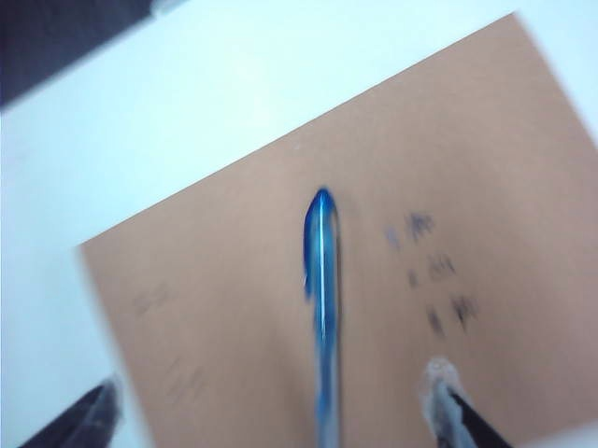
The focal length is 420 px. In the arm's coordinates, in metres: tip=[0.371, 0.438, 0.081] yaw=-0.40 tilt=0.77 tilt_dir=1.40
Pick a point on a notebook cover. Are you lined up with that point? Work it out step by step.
Notebook cover: at (215, 280)
Where the gripper would land if it went straight down: (337, 347)
Error right in the picture ≈ -0.065 m
Error up in the picture ≈ 0.031 m
Picture right, in the arm's axes = (cos(yaw), sin(yaw)) = (cos(-0.40), sin(-0.40)) = (0.921, -0.389)
Picture up, in the arm's axes = (-sin(yaw), cos(yaw)) = (0.389, 0.921)
Move = error right × picture right + error up × picture up = -0.065 × (0.921, -0.389) + 0.031 × (0.389, 0.921) = (-0.048, 0.054) m
Goal = tip + move = (0.371, 0.438) + (-0.048, 0.054) = (0.323, 0.492) m
Length of the move = √((-0.048)² + 0.054²) = 0.072 m
Lined up (within 0.02 m)? 0.072 ≥ 0.02, so no
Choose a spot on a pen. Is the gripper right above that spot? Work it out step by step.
Pen: at (321, 307)
Where the gripper would land if it went straight down: (337, 347)
Error right in the picture ≈ -0.006 m
Error up in the picture ≈ 0.018 m
Picture right, in the arm's axes = (cos(yaw), sin(yaw)) = (cos(-0.40), sin(-0.40)) = (0.921, -0.389)
Picture up, in the arm's axes = (-sin(yaw), cos(yaw)) = (0.389, 0.921)
Move = error right × picture right + error up × picture up = -0.006 × (0.921, -0.389) + 0.018 × (0.389, 0.921) = (0.001, 0.019) m
Goal = tip + move = (0.371, 0.438) + (0.001, 0.019) = (0.372, 0.457) m
Length of the move = √(0.001² + 0.019²) = 0.019 m
Lined up (within 0.02 m)? 0.019 < 0.02, so yes
